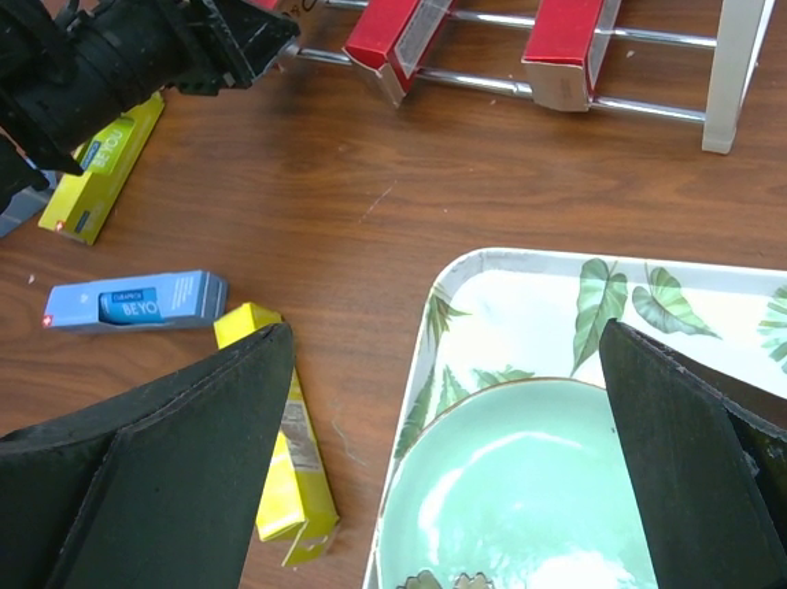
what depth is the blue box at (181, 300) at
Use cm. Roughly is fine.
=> 41 cm
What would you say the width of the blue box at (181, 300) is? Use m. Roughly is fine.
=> 0.04 m
